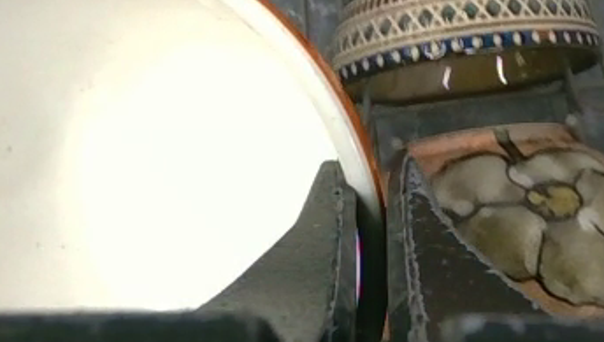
[request] how far away is point (x=34, y=200) from the camera in this shot
Report lengths in mm.
[reply] 190 millimeters
[request] hey which is further back, point (x=244, y=306) or point (x=575, y=328)
[reply] point (x=244, y=306)
[request] i need the depth for point (x=334, y=174)
Report lengths in mm.
[reply] 130 millimeters
